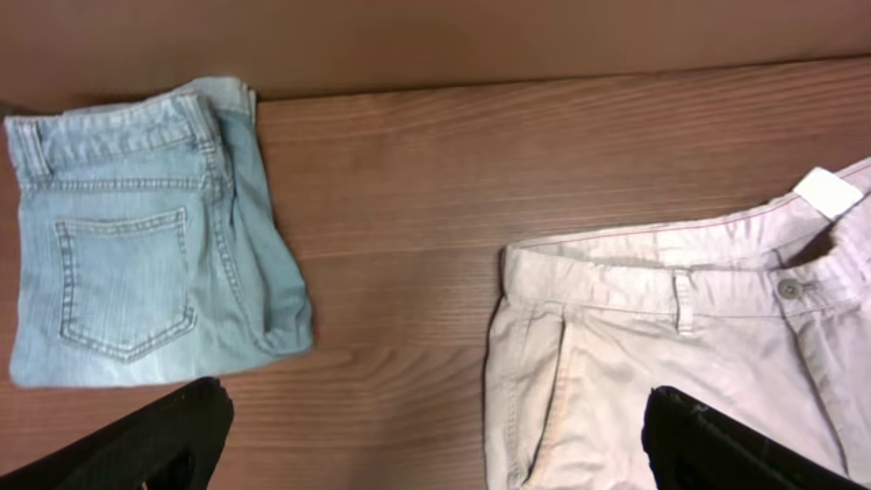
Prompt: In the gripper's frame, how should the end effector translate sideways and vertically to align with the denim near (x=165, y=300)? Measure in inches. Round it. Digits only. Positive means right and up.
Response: -10, -6

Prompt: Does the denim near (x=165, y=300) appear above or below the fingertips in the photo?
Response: above

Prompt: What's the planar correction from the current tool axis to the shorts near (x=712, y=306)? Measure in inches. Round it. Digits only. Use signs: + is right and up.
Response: 9, -6

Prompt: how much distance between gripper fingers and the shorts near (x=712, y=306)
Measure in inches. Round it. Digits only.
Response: 15

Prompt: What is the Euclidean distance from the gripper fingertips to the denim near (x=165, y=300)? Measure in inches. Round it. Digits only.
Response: 15

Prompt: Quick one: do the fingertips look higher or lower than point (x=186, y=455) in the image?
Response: higher

